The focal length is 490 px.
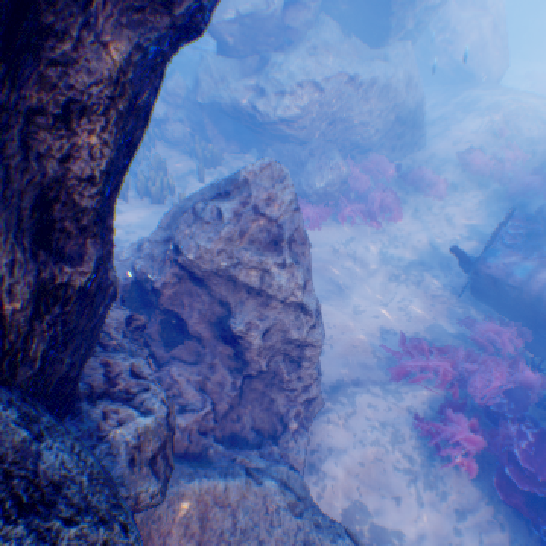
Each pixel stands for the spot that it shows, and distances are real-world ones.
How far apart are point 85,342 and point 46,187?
1471 millimetres

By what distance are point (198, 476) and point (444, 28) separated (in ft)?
79.1

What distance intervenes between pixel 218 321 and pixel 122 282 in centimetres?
148

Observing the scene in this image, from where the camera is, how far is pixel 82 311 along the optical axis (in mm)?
3737

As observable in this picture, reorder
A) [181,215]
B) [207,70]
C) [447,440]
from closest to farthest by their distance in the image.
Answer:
[181,215], [447,440], [207,70]

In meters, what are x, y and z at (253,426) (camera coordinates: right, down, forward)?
(-0.27, 2.32, 7.15)

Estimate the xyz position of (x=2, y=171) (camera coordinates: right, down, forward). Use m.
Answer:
(-1.38, -0.50, 2.80)

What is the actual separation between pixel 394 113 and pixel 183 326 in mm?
11851

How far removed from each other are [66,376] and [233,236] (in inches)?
122

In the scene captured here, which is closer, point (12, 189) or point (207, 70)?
point (12, 189)

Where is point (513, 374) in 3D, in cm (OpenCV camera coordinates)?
(501, 213, 940)

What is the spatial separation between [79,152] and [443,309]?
1015 cm

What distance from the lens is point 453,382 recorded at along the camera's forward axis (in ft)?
30.8

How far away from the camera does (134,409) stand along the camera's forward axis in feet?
13.5

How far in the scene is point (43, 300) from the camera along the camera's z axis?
3.23 m

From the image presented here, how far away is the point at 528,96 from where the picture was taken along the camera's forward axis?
20714 millimetres

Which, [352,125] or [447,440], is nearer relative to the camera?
[447,440]

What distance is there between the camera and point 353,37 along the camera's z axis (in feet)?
52.9

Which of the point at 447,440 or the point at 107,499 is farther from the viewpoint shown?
the point at 447,440

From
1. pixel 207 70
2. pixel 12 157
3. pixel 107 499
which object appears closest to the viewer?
pixel 107 499

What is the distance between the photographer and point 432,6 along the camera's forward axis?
59.8 feet

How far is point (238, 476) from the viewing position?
17.4ft

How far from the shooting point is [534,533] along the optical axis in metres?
7.28
